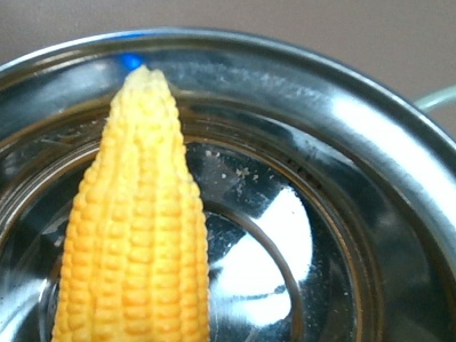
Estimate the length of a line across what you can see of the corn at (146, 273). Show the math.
Real size ~ 4.6 cm
Endpoints: (60, 272), (208, 275)
Size in the image = sqrt((208 - 60)**2 + (275 - 272)**2) = 148 px
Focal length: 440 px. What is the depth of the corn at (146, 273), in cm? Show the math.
Distance = focal length * real size / size in the image = 440 * 4.6 / 148 = 13.7 cm
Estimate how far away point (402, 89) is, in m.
0.257
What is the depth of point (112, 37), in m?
0.126
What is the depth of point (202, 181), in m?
0.223
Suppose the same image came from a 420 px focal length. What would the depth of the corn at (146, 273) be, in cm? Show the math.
Distance = focal length * real size / size in the image = 420 * 4.6 / 148 = 13.1 cm
